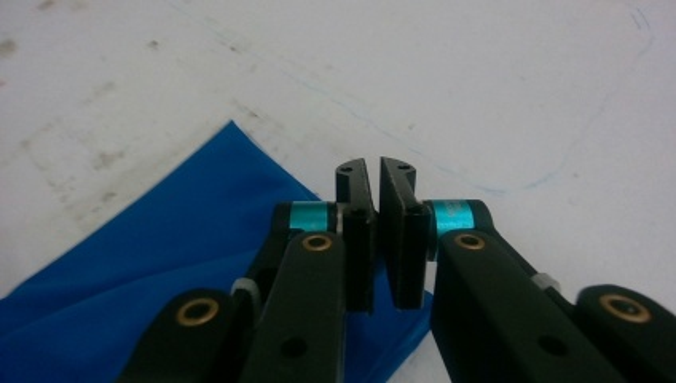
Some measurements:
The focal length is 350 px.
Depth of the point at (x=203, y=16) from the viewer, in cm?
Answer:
About 29.3cm
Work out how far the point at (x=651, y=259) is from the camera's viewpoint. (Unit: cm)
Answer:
About 14.7cm
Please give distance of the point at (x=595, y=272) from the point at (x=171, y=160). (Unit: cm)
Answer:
About 23.2cm
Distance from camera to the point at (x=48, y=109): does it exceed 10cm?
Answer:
Yes
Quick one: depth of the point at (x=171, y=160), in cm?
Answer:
About 21.6cm
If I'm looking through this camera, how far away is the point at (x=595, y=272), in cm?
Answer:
About 14.8cm
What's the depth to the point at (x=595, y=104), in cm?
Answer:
About 19.0cm
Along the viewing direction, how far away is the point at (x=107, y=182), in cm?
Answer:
About 21.5cm
